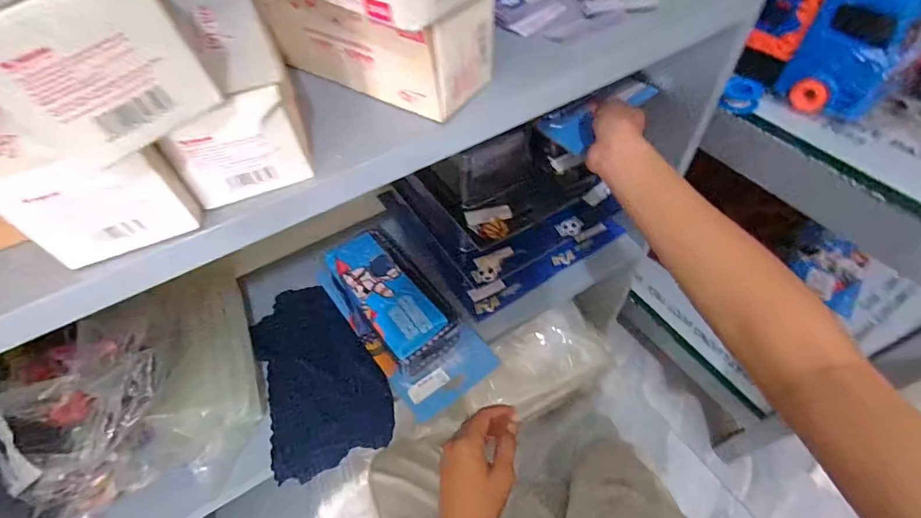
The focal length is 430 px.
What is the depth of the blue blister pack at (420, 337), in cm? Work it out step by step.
Edge pixels: (342, 243), (462, 395)
Real size ≈ 24.6 cm
Apparent size = √((462 − 342)² + (395 − 243)²) = 194 px
Depth = focal length × real size ÷ apparent size = 430 × 24.6 ÷ 194 = 54.5 cm
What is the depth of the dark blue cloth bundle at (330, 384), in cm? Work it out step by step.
Edge pixels: (306, 287), (335, 466)
Real size ≈ 23.7 cm
Apparent size = √((335 − 306)² + (466 − 287)²) = 181 px
Depth = focal length × real size ÷ apparent size = 430 × 23.7 ÷ 181 = 56.3 cm
